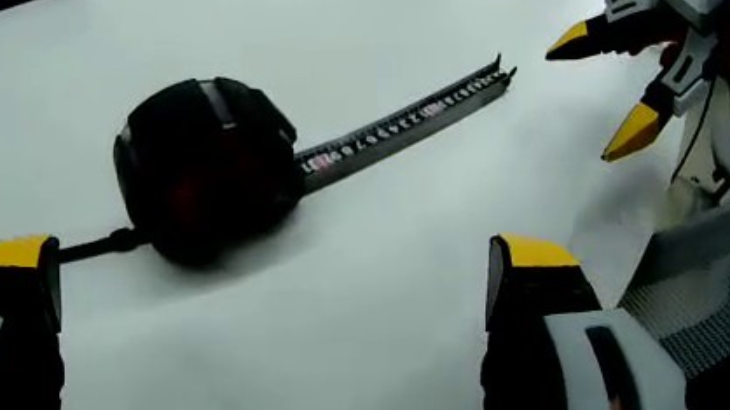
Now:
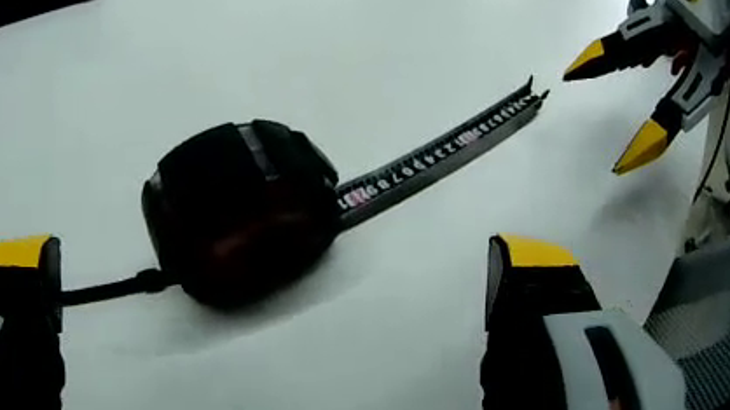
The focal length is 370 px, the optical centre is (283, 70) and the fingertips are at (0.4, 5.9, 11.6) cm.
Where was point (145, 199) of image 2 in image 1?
[117, 154]
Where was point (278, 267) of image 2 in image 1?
[243, 225]
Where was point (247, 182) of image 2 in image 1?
[209, 136]
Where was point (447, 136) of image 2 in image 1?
[412, 108]
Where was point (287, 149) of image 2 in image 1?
[245, 103]
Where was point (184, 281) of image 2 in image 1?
[155, 240]
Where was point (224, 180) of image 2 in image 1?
[188, 134]
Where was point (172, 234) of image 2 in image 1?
[140, 188]
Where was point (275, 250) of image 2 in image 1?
[237, 201]
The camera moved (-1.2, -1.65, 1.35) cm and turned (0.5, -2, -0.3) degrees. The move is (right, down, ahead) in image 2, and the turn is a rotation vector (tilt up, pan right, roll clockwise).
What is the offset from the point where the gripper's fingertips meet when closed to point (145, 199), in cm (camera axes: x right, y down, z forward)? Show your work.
In image 1: (117, 154)
Lens distortion: too large to triangulate
Estimated depth ≈ 14.5 cm
Right of the camera ≈ -5.9 cm
Down from the camera ≈ 5.6 cm
Offset = (right, down, depth) − fingertips = (-5.9, 5.6, 14.5) − (0.4, 5.9, 11.6) = (-6.3, -0.3, 2.9) cm
Between the fingers? no
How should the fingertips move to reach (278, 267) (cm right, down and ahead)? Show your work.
In image 1: (243, 225)
Lens distortion: too large to triangulate
Estimated depth ≈ 15.6 cm
Right of the camera ≈ -0.2 cm
Down from the camera ≈ 9.3 cm
Offset = (right, down, depth) − fingertips = (-0.2, 9.3, 15.6) − (0.4, 5.9, 11.6) = (-0.6, 3.4, 4.0) cm
Between the fingers? no
